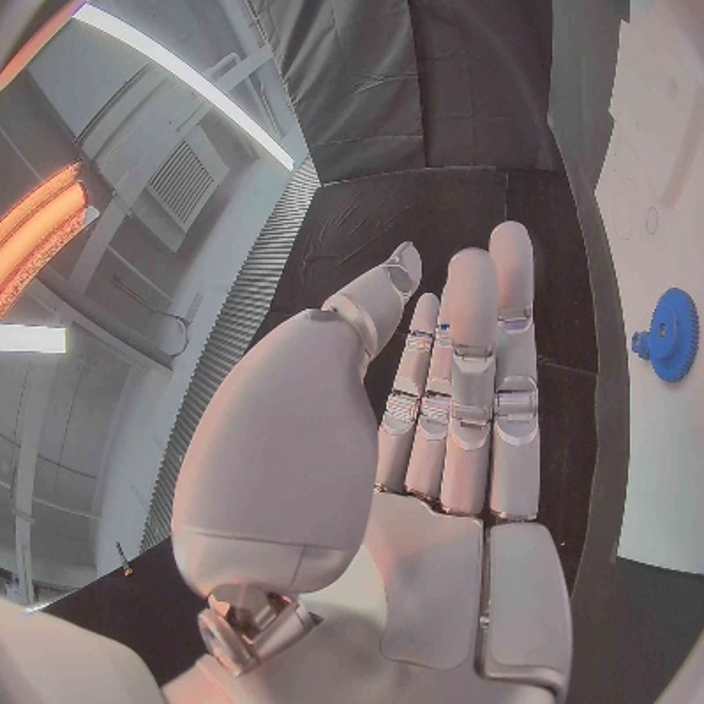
Between the spot at pixel (477, 126) and the spot at pixel (539, 304), the nearer to the camera turns out to be the spot at pixel (539, 304).
In camera coordinates, the spot at pixel (316, 267) has a depth of 1.116 meters.
The distance between the lens and the spot at pixel (216, 228) is 1.759 meters.
The spot at pixel (554, 316) sits 0.647 meters from the camera.
Judging by eye, the spot at pixel (470, 140) is 0.867 meters from the camera.
The estimated depth of the spot at pixel (464, 219) from the camera is 0.877 meters.
distance from the spot at pixel (470, 140) to the spot at pixel (554, 316) is roughly 0.743 meters
